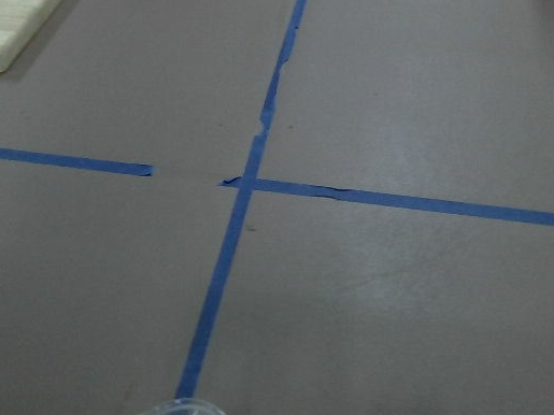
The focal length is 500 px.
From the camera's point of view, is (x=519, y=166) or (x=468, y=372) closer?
(x=468, y=372)

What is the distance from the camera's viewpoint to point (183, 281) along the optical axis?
0.313 m

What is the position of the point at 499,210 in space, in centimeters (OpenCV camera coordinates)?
(14.8, 0.2, 33.2)

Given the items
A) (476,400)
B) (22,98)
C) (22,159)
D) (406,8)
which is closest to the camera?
(476,400)

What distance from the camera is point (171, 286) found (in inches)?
12.25

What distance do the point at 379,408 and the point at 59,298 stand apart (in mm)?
203

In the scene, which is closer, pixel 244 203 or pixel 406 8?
pixel 244 203

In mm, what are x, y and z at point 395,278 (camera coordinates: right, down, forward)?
(73, 44, 307)

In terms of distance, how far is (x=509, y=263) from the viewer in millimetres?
310

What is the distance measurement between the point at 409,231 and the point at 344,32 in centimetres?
20.9

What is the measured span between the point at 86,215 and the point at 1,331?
3.56 inches

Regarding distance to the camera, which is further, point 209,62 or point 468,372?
point 209,62

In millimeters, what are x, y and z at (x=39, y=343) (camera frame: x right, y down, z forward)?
(-142, 81, 294)

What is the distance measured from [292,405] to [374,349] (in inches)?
2.23

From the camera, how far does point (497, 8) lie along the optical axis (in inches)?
17.89

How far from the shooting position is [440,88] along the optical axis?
15.71 inches

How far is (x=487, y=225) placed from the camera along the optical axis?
32.6cm

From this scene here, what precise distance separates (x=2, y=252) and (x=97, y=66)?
187 mm

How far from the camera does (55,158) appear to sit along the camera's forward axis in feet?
1.234

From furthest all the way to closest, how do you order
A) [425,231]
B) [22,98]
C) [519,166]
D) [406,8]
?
[406,8]
[22,98]
[519,166]
[425,231]

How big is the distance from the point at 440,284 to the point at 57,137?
0.992ft

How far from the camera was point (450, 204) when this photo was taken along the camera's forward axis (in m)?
0.336

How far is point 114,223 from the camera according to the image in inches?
13.40
